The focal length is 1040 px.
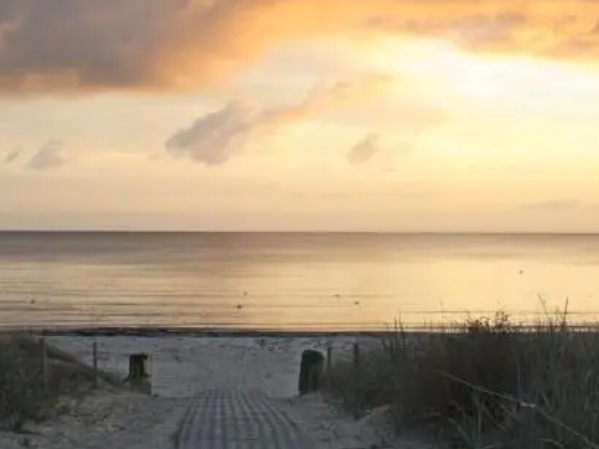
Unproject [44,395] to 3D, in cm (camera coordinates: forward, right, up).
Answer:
(1443, -359, -241)

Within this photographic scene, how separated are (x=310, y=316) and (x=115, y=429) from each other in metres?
42.3

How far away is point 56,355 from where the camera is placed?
23.5 meters

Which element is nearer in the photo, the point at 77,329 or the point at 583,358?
the point at 583,358

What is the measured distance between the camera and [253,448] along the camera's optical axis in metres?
10.8

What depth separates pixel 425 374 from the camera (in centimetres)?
1178

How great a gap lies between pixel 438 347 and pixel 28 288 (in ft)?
191

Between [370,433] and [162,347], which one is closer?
[370,433]

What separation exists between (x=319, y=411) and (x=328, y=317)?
38.2m

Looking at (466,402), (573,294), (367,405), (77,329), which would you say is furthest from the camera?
(573,294)

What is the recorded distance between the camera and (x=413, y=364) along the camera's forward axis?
1289cm

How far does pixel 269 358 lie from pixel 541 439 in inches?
1046

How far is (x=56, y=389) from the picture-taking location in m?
15.8

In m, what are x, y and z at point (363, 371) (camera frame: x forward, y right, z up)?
(16.39, 0.99, -2.31)

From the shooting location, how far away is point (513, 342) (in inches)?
438

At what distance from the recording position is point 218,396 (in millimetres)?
20972

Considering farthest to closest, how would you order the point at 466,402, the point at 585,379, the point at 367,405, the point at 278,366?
the point at 278,366
the point at 367,405
the point at 466,402
the point at 585,379

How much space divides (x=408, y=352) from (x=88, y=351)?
2194 centimetres

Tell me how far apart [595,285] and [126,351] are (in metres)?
48.8

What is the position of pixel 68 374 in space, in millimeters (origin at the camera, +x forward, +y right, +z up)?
(19098, -4307, -2808)

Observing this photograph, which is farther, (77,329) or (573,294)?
(573,294)

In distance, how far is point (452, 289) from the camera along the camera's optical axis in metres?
72.4

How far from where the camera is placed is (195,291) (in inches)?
2774
